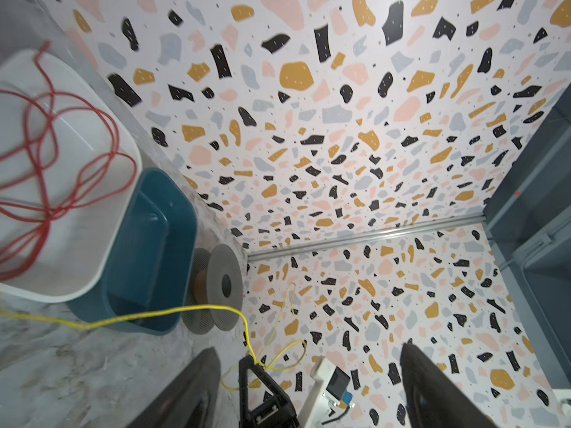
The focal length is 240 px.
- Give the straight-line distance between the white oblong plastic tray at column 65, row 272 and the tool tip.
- 35.0 centimetres
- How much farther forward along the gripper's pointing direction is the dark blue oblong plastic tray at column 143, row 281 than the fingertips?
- 28.4 centimetres
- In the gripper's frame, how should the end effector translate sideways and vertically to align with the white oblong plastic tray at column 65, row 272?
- 29.0 centimetres left / 8.7 centimetres down
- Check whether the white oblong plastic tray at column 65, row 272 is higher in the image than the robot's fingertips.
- yes
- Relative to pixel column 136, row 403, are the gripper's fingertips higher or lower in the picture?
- higher
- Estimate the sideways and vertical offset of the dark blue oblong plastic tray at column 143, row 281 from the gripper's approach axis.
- 29.4 centimetres left / 18.7 centimetres down
